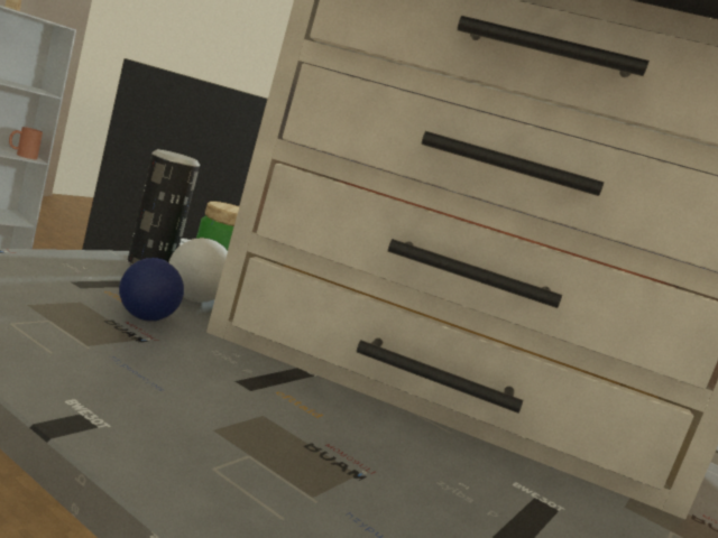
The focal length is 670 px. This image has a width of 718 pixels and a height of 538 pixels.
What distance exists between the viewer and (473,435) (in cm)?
56.9

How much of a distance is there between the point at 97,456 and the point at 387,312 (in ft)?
0.871

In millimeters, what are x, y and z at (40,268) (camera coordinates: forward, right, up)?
(654, -314, 1)

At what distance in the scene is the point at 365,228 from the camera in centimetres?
55.9

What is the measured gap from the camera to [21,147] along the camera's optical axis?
7.700ft

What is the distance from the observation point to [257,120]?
6.269ft

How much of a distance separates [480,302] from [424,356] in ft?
0.214

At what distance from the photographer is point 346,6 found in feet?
1.780

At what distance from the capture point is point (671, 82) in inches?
19.38

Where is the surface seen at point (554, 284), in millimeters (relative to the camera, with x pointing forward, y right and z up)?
(528, 151, -12)

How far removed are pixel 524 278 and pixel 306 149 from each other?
0.211 metres

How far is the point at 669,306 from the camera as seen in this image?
0.510 m

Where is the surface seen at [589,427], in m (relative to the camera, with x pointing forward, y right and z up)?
(0.534, 0.180, -0.124)

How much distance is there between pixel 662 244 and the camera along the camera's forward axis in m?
0.506

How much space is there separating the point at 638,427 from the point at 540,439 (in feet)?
0.242

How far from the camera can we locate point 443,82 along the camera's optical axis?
54.2cm

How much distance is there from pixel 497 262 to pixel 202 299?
0.307 m
